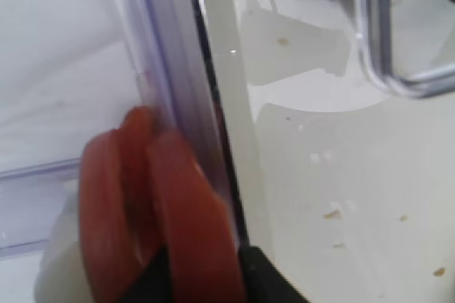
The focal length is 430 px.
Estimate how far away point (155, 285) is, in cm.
9.3
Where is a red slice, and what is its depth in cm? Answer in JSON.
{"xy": [209, 292], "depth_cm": 9.2}
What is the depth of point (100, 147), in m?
0.114
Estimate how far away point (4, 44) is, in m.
0.125
